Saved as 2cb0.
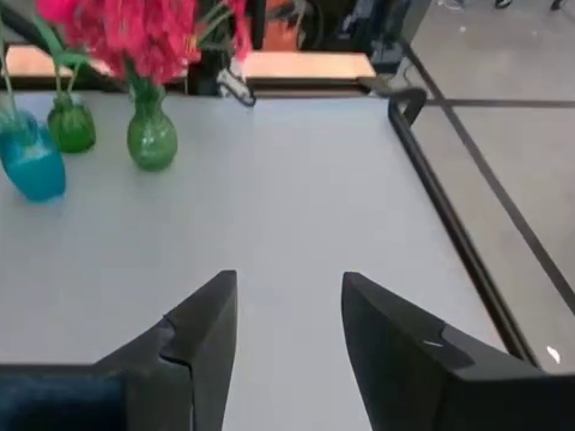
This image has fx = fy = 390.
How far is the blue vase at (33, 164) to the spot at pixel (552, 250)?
82.3 in

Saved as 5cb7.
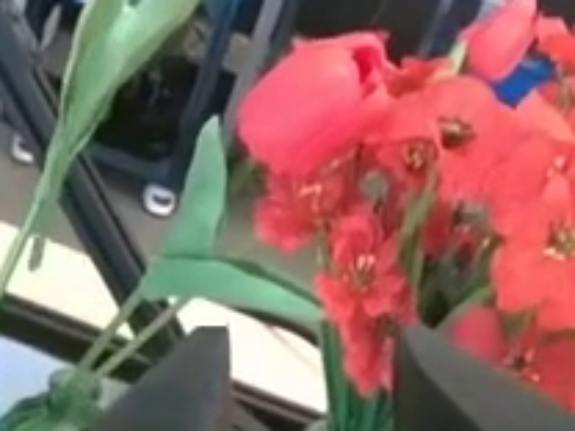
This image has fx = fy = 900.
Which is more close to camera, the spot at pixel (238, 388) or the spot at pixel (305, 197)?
The spot at pixel (305, 197)

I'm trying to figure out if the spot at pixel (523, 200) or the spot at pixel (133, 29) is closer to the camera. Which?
The spot at pixel (523, 200)

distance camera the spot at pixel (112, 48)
11.7 in

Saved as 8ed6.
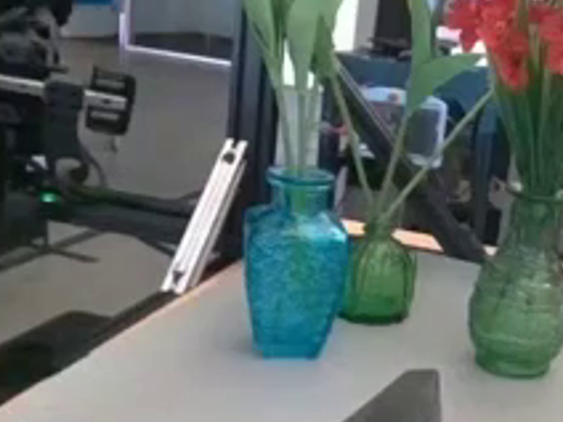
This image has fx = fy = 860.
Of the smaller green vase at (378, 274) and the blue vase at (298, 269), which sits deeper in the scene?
The smaller green vase

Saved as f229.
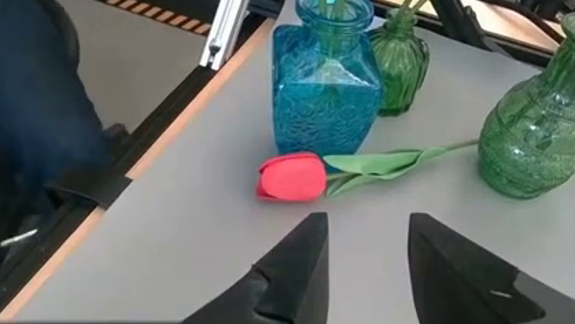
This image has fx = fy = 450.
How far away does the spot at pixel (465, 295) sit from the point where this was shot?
2.7 in

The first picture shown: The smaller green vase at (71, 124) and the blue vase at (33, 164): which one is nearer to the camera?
The blue vase

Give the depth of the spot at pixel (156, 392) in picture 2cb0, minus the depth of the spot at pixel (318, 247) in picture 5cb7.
-8.9 in

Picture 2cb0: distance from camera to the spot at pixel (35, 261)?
18.6 in

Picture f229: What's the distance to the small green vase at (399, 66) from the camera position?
14.0 in

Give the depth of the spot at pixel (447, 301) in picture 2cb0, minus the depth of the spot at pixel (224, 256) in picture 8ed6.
-9.9 in

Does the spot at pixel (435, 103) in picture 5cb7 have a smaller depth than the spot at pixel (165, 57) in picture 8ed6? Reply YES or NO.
YES

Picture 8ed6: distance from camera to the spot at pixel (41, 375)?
22.1 in

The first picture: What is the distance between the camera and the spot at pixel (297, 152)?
26.7 in

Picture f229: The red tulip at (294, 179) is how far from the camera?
11.4 in

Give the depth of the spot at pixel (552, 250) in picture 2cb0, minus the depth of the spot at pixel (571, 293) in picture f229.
62.7 in

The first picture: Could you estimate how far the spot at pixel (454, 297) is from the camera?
22.4 in

